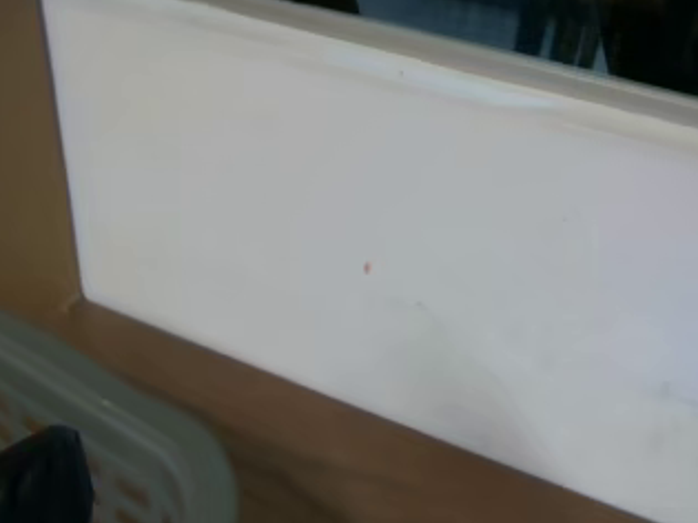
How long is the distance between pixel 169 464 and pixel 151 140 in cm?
43.9

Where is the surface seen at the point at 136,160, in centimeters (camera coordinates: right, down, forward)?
(-21.0, -10.2, 73.8)

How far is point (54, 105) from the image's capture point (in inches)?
29.32

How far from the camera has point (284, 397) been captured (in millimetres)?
764

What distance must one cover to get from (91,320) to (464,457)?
17.44 inches

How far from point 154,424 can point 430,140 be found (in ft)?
1.052

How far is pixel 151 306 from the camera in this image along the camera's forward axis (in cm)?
83.6

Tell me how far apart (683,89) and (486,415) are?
0.347 metres

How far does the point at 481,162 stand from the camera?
1.846 ft

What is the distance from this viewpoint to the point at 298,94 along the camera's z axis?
611 millimetres

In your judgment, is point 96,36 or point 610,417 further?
point 96,36

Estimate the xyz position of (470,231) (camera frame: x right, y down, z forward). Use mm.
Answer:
(103, -25, 596)

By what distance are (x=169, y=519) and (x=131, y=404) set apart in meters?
0.056

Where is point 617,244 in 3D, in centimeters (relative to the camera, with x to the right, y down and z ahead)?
(20.9, -1.3, 54.1)

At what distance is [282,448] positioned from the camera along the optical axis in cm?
70.8

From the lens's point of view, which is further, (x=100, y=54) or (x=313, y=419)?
(x=313, y=419)

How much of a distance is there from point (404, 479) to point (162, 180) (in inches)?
14.67

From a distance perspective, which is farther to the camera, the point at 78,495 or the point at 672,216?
the point at 672,216

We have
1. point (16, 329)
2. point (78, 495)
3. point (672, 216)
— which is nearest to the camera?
point (78, 495)

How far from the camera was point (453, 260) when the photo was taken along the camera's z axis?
0.619 metres

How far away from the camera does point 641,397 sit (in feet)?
1.957

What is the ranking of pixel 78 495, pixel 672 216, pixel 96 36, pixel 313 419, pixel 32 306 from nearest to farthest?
pixel 78 495, pixel 672 216, pixel 96 36, pixel 313 419, pixel 32 306

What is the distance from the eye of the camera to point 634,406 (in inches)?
23.78
